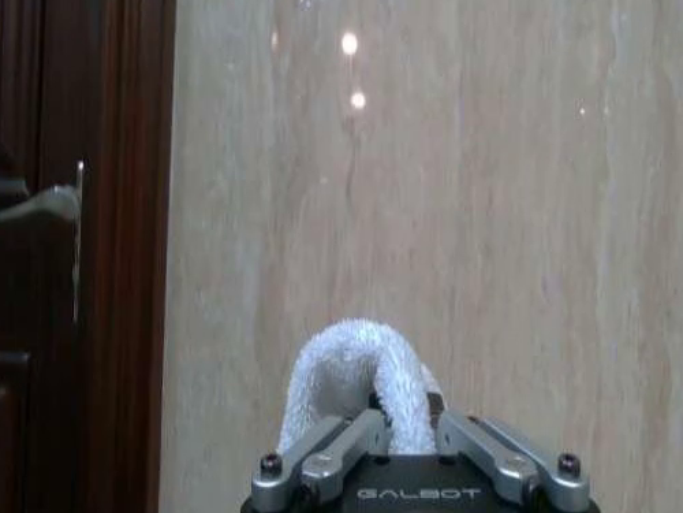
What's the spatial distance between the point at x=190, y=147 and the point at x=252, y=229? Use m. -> 0.074 m
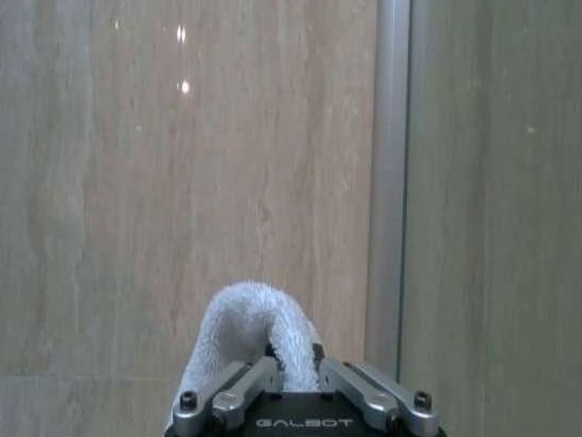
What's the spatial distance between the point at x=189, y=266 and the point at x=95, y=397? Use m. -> 0.156 m
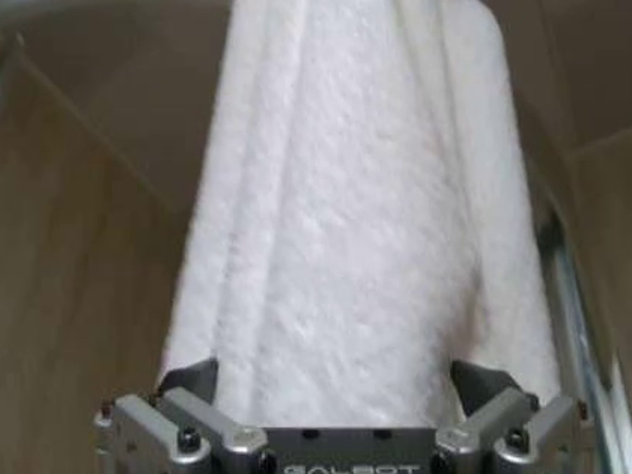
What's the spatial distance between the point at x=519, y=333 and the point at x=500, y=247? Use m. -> 0.043 m
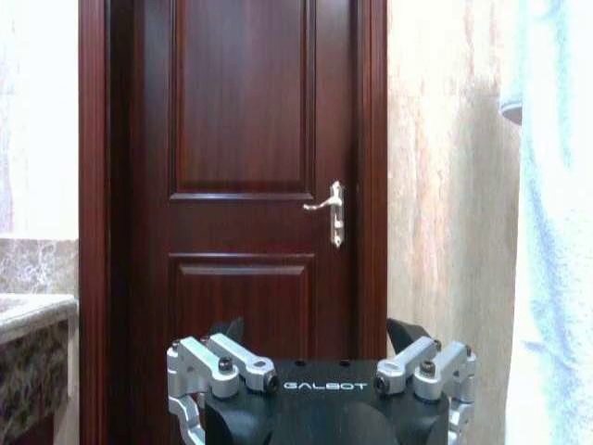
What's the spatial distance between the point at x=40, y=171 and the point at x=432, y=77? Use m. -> 1.081 m
